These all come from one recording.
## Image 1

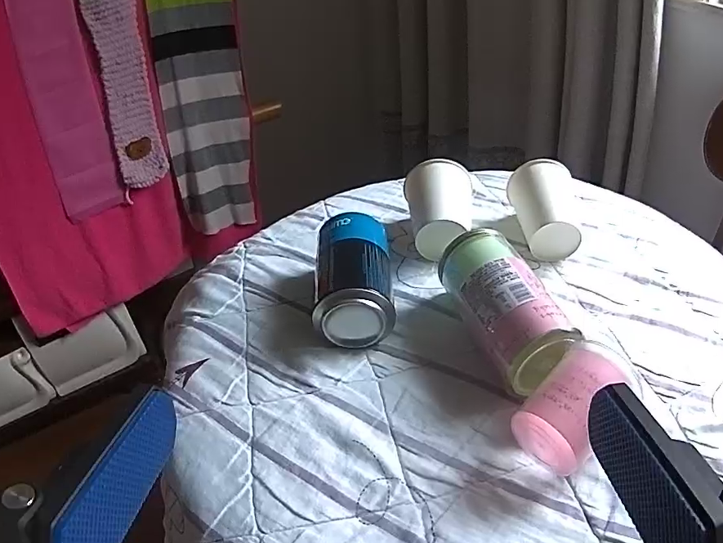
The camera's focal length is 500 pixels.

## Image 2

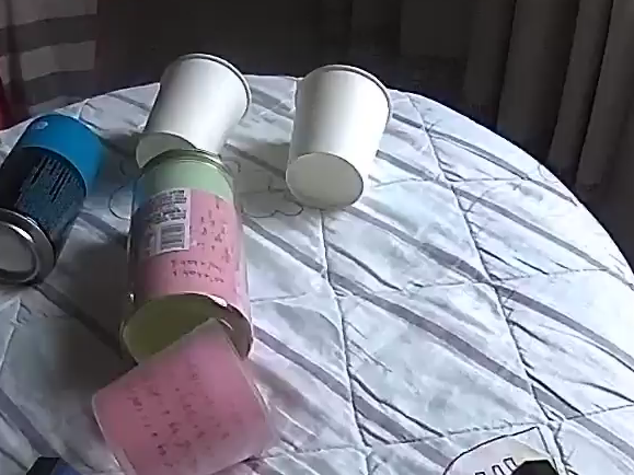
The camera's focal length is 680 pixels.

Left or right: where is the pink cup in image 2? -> left
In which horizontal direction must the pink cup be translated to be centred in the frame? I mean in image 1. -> left
